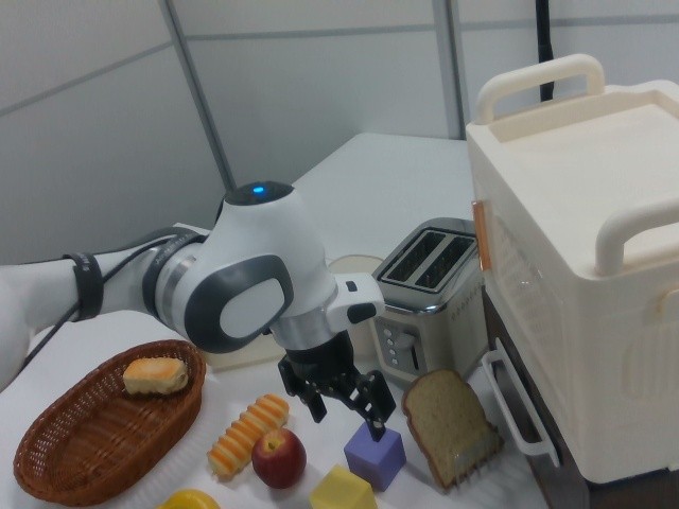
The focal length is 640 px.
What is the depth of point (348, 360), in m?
0.73
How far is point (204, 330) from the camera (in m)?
0.59
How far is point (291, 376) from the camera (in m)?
0.81
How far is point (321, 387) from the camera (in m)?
0.77
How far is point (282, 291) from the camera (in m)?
0.62
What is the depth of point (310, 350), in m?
0.71
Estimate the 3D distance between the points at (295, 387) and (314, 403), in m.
0.03
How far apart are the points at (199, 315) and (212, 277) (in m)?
0.04
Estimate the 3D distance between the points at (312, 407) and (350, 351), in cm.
12.9
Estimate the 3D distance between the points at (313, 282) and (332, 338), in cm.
8.5
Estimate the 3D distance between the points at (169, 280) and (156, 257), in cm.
4.6
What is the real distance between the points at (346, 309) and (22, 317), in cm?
31.4
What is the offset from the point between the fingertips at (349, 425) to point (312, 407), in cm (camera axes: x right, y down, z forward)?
-4.7, -2.2, 0.6
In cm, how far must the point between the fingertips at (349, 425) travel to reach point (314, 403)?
5.3
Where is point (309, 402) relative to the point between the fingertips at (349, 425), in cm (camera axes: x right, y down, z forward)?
-5.1, -2.9, 0.3
